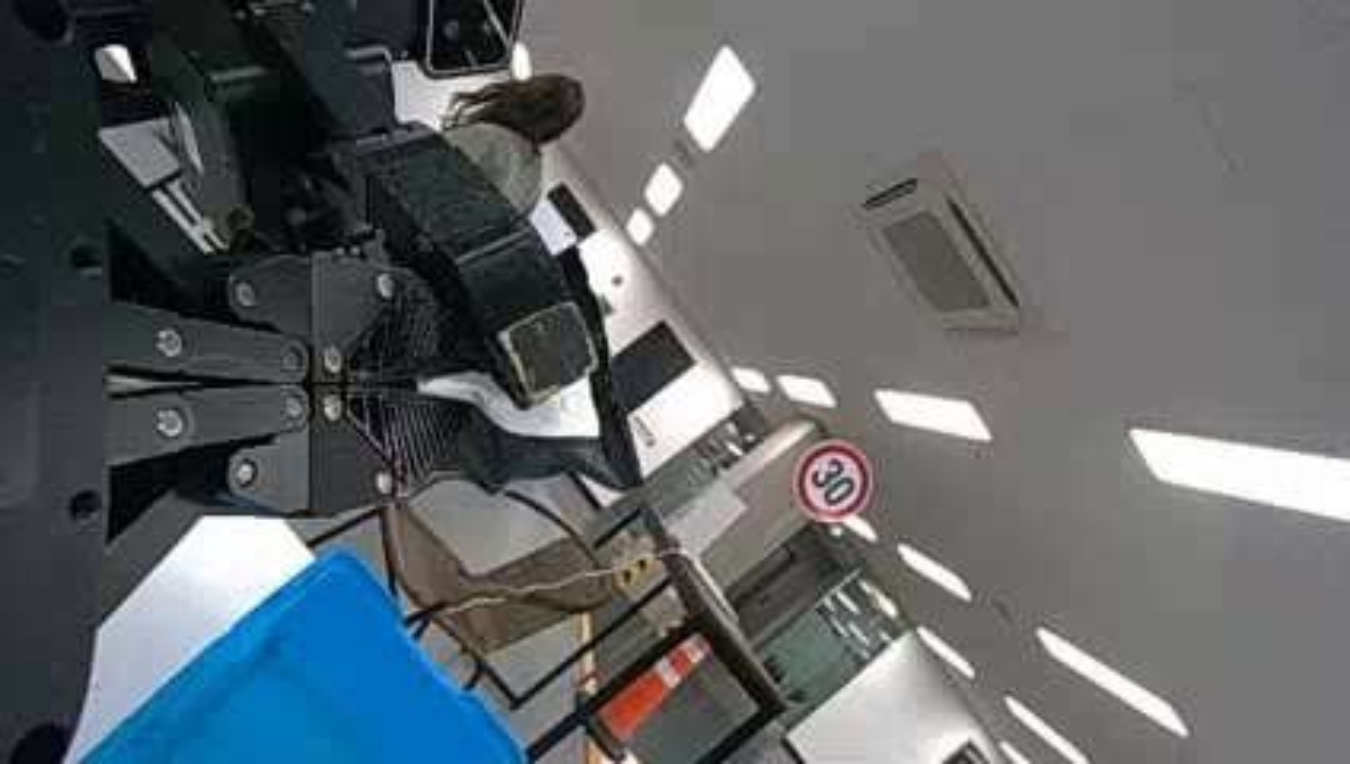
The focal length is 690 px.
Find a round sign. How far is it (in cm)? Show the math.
Position in the image: (832, 482)
Opposite edges: (832, 440), (832, 520)
Apparent span = 520 − 440 = 80 px
Physical span ≈ 43.6 cm
Distance from the camera = focal length × physical span / apparent span = 690 × 43.6 / 80 = 376.1 cm
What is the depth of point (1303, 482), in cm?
229.4
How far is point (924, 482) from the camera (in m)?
5.33
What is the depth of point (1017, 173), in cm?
257.6
